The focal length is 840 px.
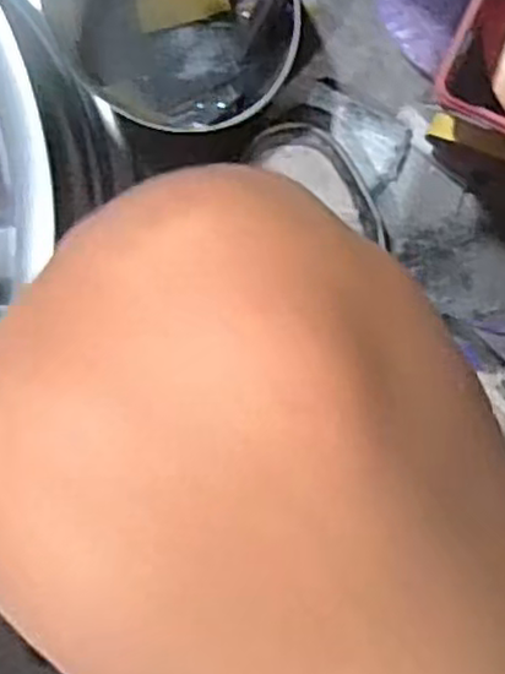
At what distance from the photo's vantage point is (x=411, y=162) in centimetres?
59.6

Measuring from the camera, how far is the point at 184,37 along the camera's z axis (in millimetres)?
556

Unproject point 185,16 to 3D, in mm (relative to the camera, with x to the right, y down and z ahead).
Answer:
(-46, -216, 548)

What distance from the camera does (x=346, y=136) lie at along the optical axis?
1.929ft

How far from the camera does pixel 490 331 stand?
0.64 metres

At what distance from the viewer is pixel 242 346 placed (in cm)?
14.5

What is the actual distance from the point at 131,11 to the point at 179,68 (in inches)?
2.04

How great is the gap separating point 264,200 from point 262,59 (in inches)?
16.08

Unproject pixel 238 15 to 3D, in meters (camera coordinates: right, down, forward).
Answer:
(-0.010, -0.219, 0.553)

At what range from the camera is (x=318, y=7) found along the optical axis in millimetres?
580

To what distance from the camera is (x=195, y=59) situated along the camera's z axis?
1.829 ft

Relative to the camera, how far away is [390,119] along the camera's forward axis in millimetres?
587

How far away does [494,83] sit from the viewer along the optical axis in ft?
1.62

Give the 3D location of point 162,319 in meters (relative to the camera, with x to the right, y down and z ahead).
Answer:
(-0.016, -0.003, 0.150)
